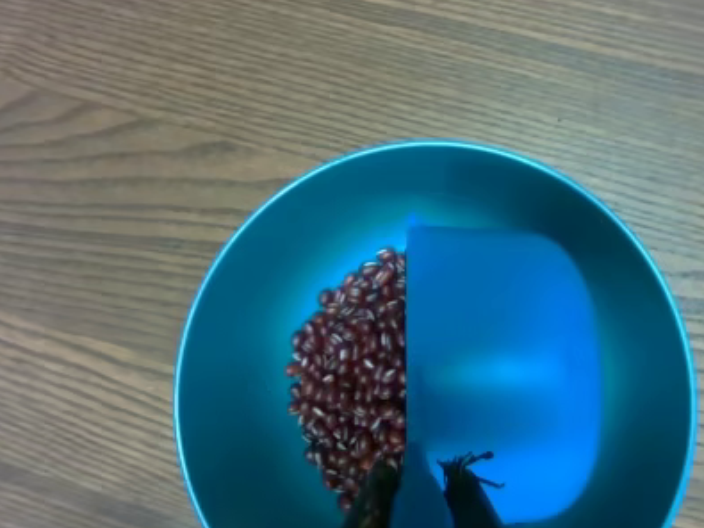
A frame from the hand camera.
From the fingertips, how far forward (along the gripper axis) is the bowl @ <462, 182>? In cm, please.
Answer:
About 13.7 centimeters
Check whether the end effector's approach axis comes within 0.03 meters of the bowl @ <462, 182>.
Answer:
Yep
